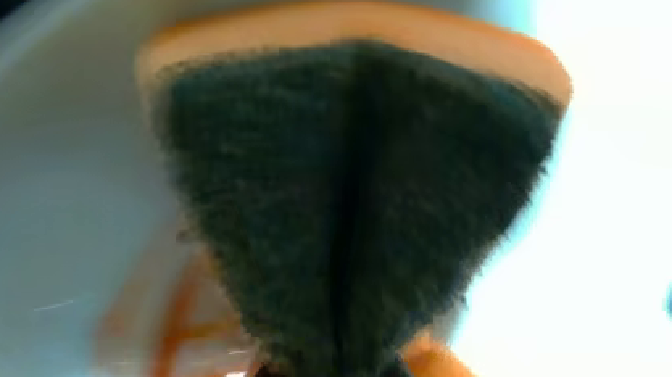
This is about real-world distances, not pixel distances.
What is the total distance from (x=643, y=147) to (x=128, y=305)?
0.121 metres

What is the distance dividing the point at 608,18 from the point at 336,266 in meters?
0.084

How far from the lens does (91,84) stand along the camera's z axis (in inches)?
3.16

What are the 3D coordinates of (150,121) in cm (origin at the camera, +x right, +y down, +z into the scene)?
(-3.1, -1.1, 8.6)

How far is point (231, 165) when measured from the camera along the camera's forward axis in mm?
85

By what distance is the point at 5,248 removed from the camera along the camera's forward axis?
0.082m

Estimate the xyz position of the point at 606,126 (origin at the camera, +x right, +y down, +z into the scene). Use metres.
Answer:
(0.064, -0.015, 0.122)

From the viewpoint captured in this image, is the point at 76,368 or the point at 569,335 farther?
the point at 569,335

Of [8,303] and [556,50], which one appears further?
[556,50]

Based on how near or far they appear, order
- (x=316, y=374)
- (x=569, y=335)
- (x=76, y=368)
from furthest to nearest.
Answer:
(x=569, y=335)
(x=76, y=368)
(x=316, y=374)

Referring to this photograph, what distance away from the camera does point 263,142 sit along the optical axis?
0.277ft

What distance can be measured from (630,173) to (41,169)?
12.6 cm

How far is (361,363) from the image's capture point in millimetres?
73

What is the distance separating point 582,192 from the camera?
0.413 ft

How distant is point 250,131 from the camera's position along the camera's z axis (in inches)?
3.30

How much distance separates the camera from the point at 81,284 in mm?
90

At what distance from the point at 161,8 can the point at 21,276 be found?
0.049m

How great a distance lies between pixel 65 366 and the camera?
0.094 meters

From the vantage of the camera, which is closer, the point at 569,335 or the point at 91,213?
the point at 91,213

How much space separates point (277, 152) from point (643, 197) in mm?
97

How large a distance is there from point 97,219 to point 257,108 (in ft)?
0.109

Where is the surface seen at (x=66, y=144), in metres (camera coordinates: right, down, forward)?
(-0.042, -0.007, 0.082)

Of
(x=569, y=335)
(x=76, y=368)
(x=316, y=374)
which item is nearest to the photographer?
(x=316, y=374)
